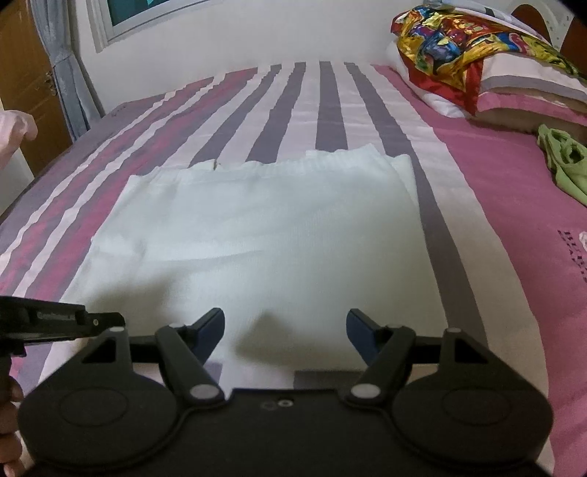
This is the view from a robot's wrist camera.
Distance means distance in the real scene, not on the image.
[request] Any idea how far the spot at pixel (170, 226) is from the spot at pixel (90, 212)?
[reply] Taking depth into account, the spot at pixel (170, 226) and the spot at pixel (90, 212) are 212 millimeters apart.
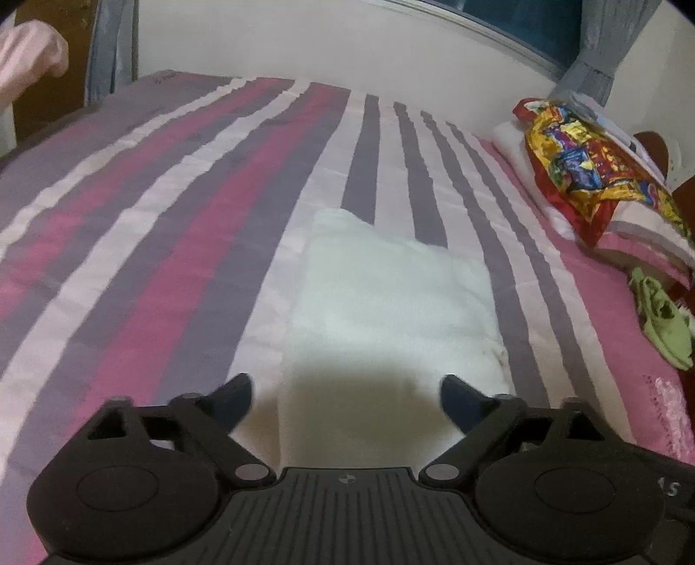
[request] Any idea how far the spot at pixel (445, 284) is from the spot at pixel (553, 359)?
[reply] Taking depth into account, the spot at pixel (445, 284) and the spot at pixel (553, 359) are 169 millimeters apart.
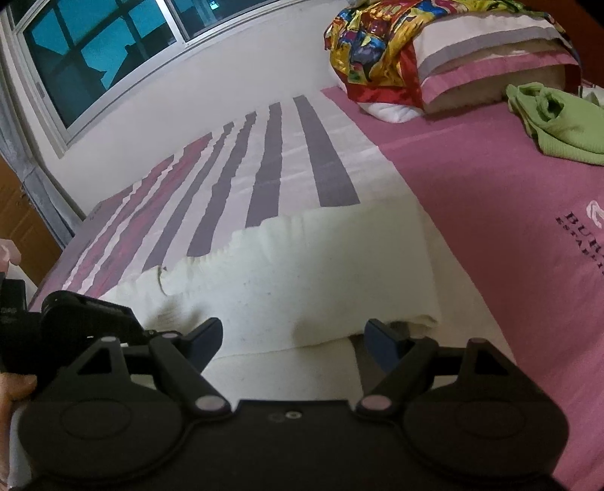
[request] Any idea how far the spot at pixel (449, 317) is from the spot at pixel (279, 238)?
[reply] Taking depth into account, the spot at pixel (449, 317) and the spot at pixel (279, 238) are 200 millimeters apart.
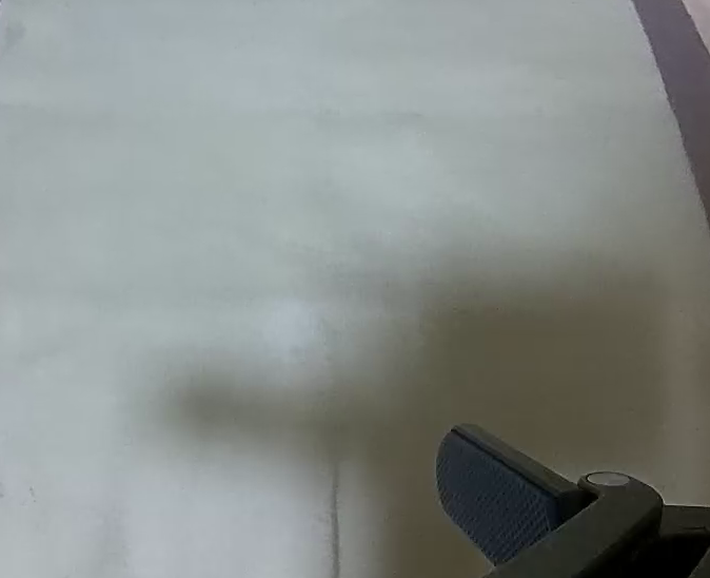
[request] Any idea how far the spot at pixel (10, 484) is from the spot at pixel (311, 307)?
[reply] Taking depth into account, the spot at pixel (10, 484) and the spot at pixel (311, 307) are 142 millimeters apart.
